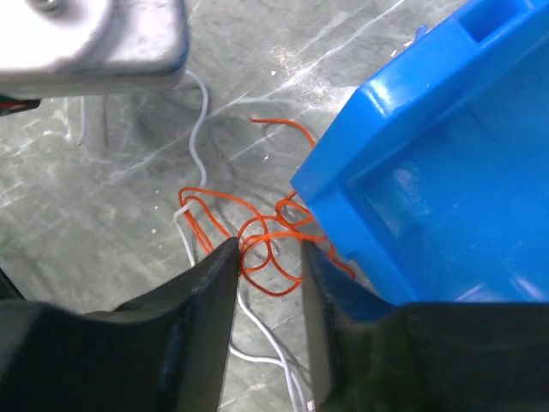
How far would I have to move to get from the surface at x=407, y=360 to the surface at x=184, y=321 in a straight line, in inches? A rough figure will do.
2 inches.

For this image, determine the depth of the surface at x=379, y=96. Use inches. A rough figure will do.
3 inches.

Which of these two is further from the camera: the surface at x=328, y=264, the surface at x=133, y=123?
The surface at x=133, y=123.

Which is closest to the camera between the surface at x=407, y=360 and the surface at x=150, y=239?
The surface at x=407, y=360.

